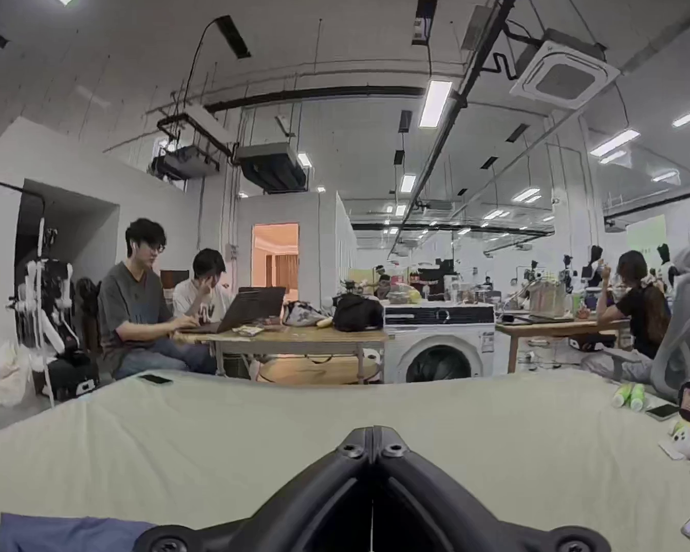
Question: i need the depth for the spot at pixel <364, 322>
Answer: approx. 1.37 metres

Question: i need the depth for the spot at pixel <378, 403>
Answer: approx. 0.88 metres

Question: i need the depth for the spot at pixel <332, 401>
Answer: approx. 0.91 metres

Question: i need the depth for the spot at pixel <174, 194>
Answer: approx. 5.43 metres

